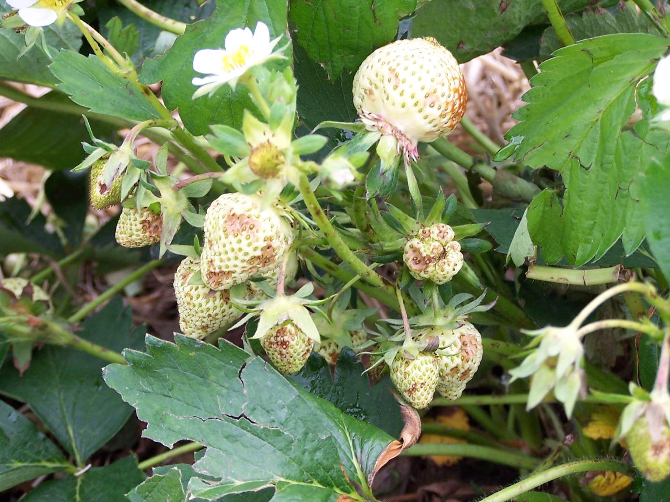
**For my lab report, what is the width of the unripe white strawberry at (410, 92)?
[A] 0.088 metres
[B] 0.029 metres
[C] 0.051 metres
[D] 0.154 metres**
[B] 0.029 metres

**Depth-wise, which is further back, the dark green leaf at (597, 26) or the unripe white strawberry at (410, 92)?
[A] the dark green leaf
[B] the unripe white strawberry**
[A] the dark green leaf

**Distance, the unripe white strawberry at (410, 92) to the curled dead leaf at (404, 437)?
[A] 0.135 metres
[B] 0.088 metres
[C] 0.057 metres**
[B] 0.088 metres

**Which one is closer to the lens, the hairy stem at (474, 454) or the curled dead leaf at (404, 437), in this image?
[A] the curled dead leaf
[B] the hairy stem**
[A] the curled dead leaf

